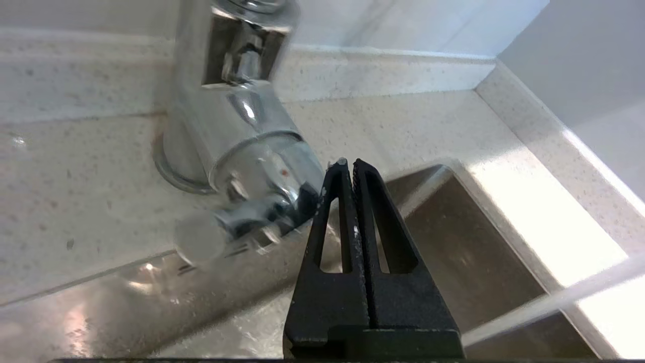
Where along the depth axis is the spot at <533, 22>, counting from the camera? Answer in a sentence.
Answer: The camera sees the spot at <533, 22> at a depth of 40.9 centimeters.
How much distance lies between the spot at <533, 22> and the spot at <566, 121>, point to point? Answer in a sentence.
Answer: The Euclidean distance from the spot at <533, 22> to the spot at <566, 121> measures 13.0 centimeters.
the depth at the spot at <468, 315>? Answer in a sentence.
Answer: From the viewpoint of this photo, the spot at <468, 315> is 35.8 centimeters away.
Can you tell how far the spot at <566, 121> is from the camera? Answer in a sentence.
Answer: The spot at <566, 121> appears at a camera distance of 40.3 centimeters.
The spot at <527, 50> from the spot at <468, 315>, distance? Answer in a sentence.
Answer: The actual distance between the spot at <527, 50> and the spot at <468, 315> is close to 33.7 centimeters.
